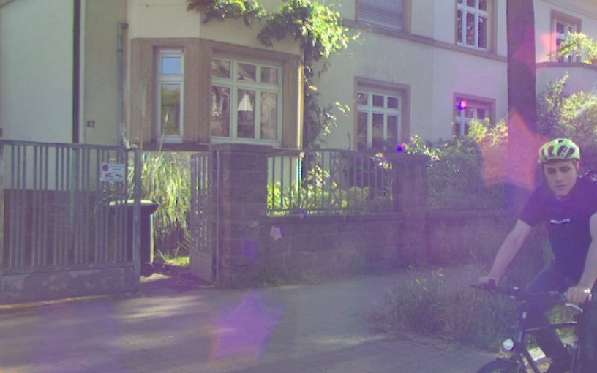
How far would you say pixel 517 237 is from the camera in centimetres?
398

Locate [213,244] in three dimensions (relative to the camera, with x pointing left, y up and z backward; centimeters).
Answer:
(109, -73, -944)

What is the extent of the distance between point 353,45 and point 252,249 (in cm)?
944

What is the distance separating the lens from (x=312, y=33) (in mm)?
14689

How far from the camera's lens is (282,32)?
14.4 m

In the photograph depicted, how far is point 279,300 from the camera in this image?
8.25 metres

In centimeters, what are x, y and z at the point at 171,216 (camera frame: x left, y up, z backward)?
(205, -46, -1191)

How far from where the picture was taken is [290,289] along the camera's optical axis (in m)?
9.00

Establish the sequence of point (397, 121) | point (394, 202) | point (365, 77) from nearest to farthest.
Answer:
point (394, 202)
point (365, 77)
point (397, 121)

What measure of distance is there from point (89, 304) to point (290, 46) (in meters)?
8.28

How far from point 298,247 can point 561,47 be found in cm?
1629

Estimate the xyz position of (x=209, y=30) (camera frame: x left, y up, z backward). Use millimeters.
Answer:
(1640, 2786, -13513)

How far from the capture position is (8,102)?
16111 millimetres

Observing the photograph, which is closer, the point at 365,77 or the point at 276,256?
the point at 276,256

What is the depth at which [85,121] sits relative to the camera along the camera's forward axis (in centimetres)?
1330

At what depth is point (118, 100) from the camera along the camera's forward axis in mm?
13674

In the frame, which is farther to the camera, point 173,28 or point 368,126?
point 368,126

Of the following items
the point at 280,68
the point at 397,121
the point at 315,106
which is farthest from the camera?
the point at 397,121

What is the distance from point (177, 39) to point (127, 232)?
5802 mm

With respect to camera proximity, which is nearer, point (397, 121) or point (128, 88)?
point (128, 88)

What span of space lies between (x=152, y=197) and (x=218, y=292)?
3.86 metres

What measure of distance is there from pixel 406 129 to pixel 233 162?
10580 millimetres

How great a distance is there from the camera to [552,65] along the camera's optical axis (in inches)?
896
